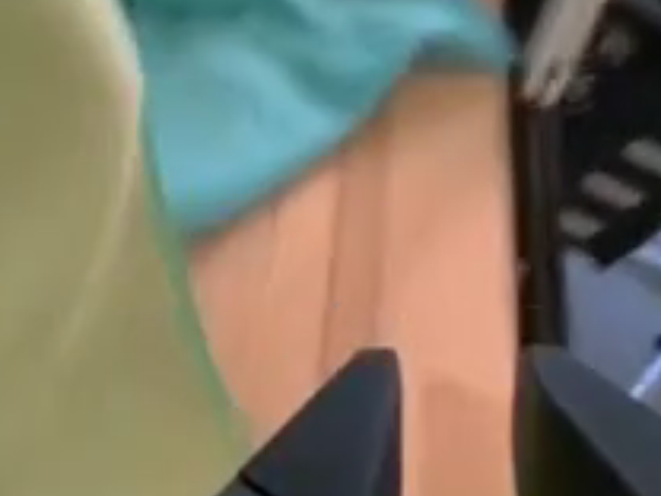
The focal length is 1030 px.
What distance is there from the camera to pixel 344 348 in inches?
15.53

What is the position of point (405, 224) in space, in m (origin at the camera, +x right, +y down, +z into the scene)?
(0.032, -0.010, 0.447)

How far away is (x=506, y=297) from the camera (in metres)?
0.460

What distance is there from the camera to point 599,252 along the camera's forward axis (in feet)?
2.562

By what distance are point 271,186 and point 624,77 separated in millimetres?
341

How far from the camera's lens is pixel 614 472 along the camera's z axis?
76 millimetres

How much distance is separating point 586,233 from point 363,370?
2.282 ft

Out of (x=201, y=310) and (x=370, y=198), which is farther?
(x=370, y=198)

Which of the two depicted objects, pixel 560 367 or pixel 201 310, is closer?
pixel 560 367

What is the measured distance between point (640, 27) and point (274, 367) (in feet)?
1.241

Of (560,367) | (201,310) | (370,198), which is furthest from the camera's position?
(370,198)

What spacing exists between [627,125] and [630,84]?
0.033m

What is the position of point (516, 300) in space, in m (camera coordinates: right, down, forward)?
(0.084, 0.024, 0.463)

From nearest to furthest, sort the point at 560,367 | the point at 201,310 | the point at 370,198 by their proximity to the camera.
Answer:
the point at 560,367 → the point at 201,310 → the point at 370,198

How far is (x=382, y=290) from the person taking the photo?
16.53 inches

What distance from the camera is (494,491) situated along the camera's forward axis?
1.306 ft

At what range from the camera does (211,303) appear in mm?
372

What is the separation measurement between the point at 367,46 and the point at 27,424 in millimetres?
246

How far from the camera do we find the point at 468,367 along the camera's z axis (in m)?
0.425

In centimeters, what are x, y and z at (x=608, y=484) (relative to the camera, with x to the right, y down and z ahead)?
(2.0, 1.7, 7.5)

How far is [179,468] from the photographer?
322mm

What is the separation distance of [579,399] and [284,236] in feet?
1.051
